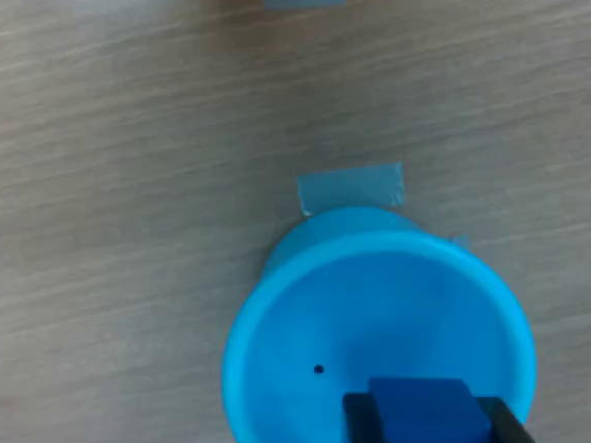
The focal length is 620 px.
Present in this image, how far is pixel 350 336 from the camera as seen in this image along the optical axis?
0.888 feet

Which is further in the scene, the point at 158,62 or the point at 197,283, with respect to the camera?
the point at 197,283

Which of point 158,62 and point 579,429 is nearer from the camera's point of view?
point 158,62

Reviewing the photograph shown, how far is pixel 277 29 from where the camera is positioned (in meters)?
0.24

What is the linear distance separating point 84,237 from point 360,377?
0.13 meters

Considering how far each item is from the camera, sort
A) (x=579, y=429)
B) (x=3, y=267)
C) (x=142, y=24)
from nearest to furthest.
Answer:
(x=142, y=24) → (x=3, y=267) → (x=579, y=429)

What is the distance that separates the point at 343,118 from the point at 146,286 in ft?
0.36

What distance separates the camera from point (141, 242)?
265mm

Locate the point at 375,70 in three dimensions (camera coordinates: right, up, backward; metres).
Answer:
(0.032, 0.060, -0.249)

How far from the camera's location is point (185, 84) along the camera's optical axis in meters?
0.25

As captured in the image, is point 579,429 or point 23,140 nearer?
point 23,140

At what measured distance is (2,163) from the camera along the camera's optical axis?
10.05 inches

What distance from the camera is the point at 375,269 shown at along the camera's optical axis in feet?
0.86

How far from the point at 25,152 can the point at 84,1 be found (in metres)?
0.07

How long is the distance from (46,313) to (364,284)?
137 mm

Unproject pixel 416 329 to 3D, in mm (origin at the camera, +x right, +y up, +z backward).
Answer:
(52, -46, -266)

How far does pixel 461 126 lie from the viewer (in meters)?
0.26

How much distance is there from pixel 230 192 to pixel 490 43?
0.392 feet

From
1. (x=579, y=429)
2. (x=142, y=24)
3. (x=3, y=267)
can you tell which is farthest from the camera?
(x=579, y=429)

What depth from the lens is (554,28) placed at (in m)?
0.25

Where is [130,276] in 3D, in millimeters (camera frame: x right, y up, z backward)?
(-71, -24, -268)

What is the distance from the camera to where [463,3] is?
0.800ft

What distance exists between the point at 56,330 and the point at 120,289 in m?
0.03
